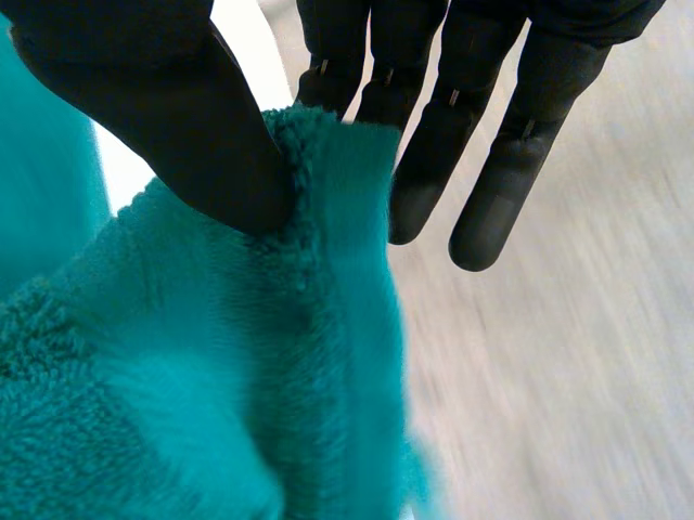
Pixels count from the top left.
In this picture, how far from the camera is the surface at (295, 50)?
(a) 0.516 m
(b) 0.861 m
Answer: (b) 0.861 m
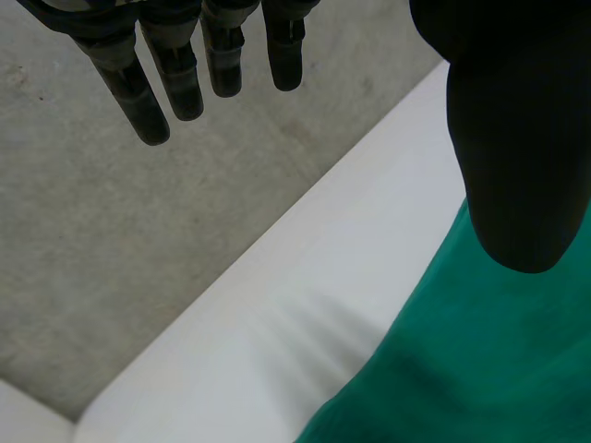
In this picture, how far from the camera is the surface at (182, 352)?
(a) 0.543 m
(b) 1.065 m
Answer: (a) 0.543 m
